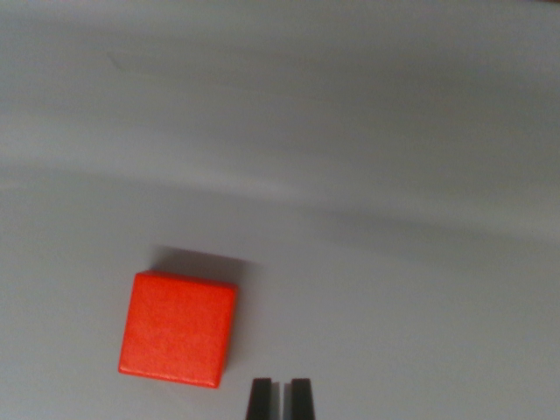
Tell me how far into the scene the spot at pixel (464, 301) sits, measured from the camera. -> Close to 10.0 inches.
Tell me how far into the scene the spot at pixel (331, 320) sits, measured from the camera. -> Close to 10.0 inches.
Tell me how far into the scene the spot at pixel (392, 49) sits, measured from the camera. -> Close to 10.2 inches.
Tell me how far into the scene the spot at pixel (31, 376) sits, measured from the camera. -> Close to 10.0 inches.
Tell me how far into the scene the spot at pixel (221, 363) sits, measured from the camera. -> Close to 9.3 inches.
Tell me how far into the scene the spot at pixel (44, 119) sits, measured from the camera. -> Close to 10.2 inches.
